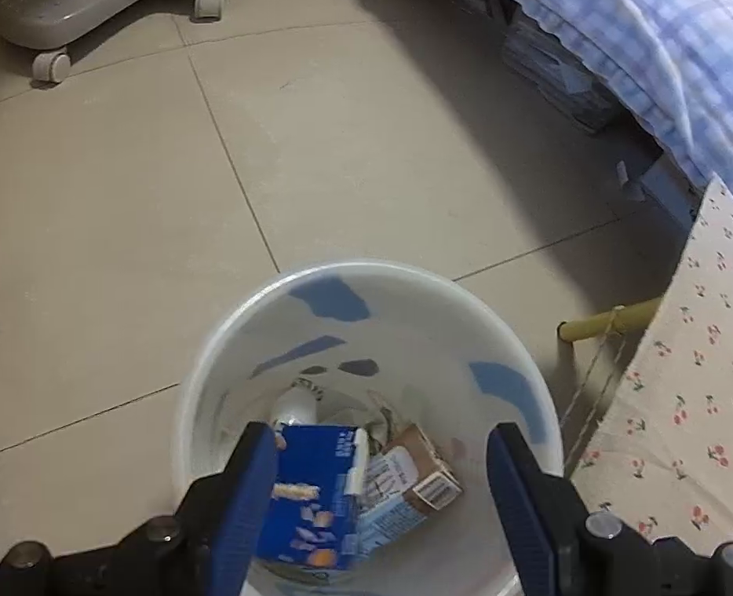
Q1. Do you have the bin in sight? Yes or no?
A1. yes

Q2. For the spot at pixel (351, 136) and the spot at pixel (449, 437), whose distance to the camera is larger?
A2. the spot at pixel (351, 136)

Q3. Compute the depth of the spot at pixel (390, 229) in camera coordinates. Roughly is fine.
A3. 637 millimetres

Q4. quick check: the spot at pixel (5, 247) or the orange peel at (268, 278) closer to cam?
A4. I can't see the orange peel here.

